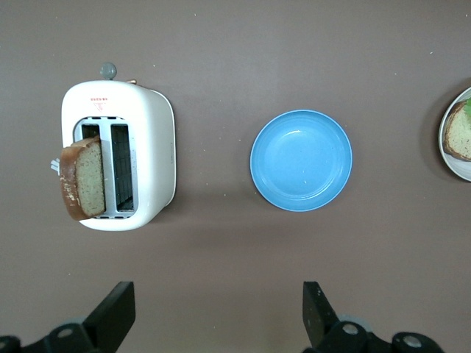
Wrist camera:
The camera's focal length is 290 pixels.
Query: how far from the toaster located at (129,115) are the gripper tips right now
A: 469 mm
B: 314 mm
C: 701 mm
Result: B
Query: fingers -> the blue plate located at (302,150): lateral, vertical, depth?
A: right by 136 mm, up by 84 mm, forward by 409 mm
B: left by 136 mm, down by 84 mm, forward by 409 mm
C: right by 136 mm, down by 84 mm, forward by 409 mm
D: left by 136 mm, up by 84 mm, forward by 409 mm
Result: A
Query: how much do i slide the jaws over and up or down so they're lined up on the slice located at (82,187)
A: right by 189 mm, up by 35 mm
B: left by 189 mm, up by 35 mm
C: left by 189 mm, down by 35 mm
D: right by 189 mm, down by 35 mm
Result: B
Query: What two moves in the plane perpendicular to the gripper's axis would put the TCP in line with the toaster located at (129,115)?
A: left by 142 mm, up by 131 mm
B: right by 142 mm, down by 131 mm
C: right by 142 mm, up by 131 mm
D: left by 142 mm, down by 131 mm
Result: A
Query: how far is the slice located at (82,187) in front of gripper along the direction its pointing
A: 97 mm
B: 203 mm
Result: B
